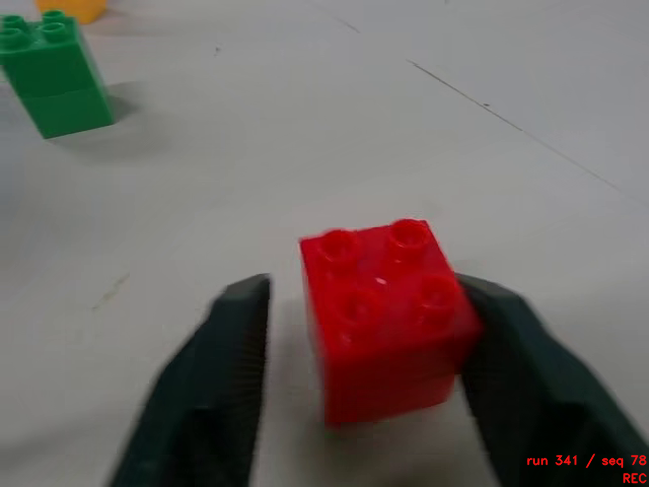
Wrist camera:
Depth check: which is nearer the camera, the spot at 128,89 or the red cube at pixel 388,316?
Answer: The red cube at pixel 388,316
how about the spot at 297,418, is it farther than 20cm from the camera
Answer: No
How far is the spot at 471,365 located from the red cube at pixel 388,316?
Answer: 2.2cm
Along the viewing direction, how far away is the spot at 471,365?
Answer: 8.3cm
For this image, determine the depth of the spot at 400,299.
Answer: 8.0cm
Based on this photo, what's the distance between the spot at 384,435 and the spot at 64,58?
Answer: 18.1cm
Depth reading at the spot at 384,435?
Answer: 9.3cm
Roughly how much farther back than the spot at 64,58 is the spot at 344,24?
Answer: 10.4cm
